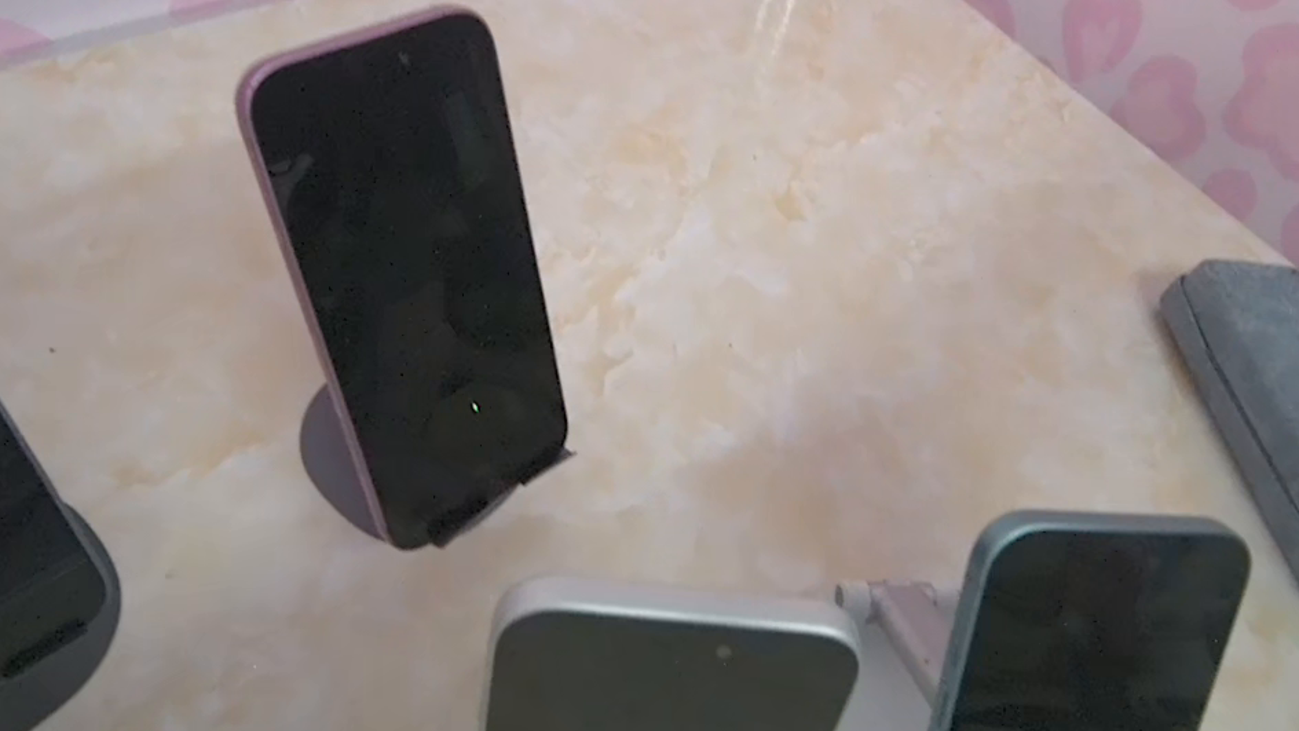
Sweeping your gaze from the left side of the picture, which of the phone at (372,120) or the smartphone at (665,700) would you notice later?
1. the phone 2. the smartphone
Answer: 2
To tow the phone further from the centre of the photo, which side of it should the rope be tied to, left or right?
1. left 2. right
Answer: 1
